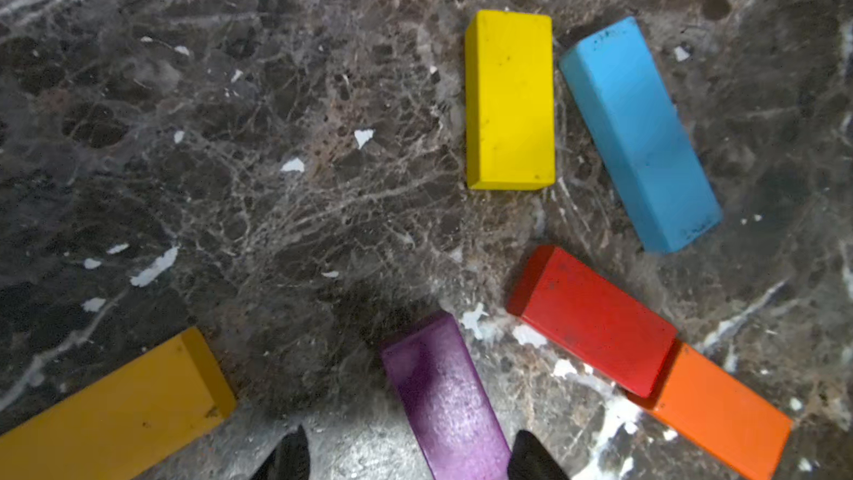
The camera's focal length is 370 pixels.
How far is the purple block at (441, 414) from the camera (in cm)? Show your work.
True size ≈ 2.9 cm
Edges: (411, 428), (486, 394)
Apparent size = √((486 - 411)² + (428 - 394)²) = 82 px
Distance from the camera = focal length · true size / apparent size = 370 · 2.9 / 82 = 13.1 cm
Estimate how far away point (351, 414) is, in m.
0.14
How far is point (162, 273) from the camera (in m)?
0.13
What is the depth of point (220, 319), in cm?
13.0
